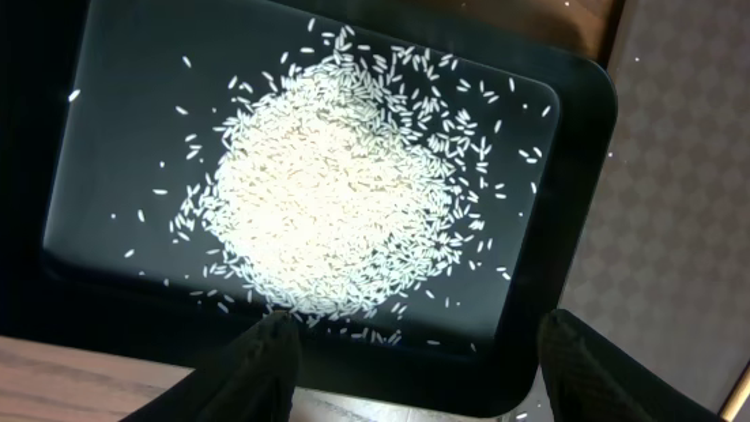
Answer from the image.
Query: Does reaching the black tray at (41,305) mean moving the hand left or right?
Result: Left
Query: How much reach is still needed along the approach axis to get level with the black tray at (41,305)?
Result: Approximately 9.1 centimetres
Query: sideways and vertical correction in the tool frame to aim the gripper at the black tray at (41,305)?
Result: 18.0 centimetres to the left; 7.6 centimetres down
